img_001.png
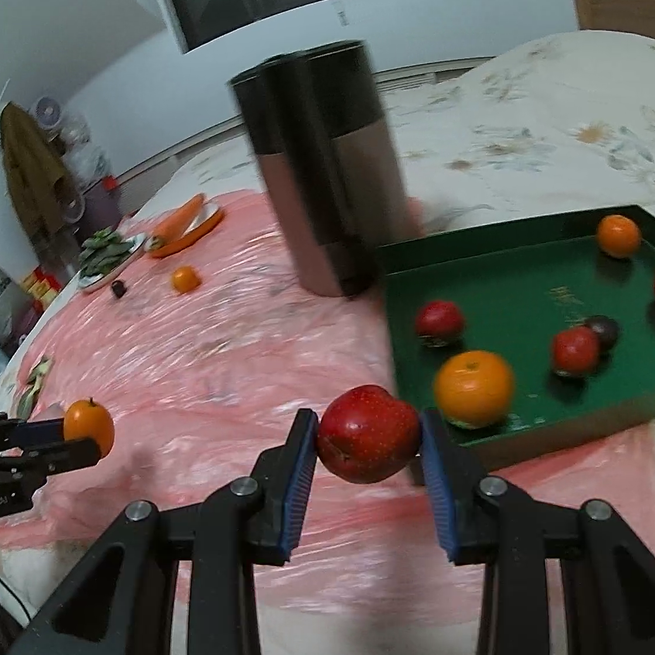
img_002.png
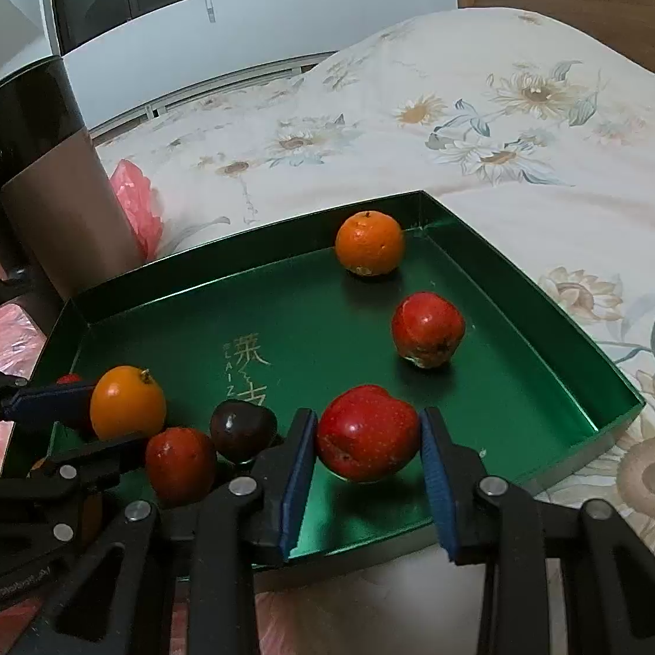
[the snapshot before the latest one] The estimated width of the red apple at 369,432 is 3 centimeters.
